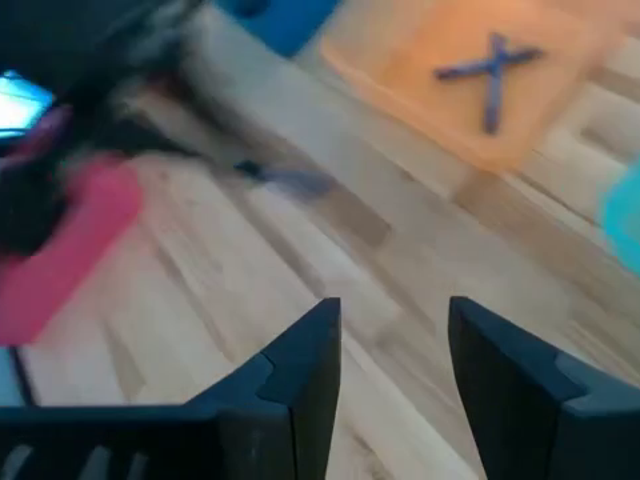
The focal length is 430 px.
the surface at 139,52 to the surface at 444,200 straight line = 23.0 cm.
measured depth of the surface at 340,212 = 38.5 cm.
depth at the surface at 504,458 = 7.3 cm.
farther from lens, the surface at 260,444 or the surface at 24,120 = The surface at 24,120.
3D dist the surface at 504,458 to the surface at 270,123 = 43.3 cm.
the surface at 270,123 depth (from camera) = 46.5 cm.
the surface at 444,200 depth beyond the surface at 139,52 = 11.3 cm.
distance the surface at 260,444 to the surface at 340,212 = 34.2 cm.
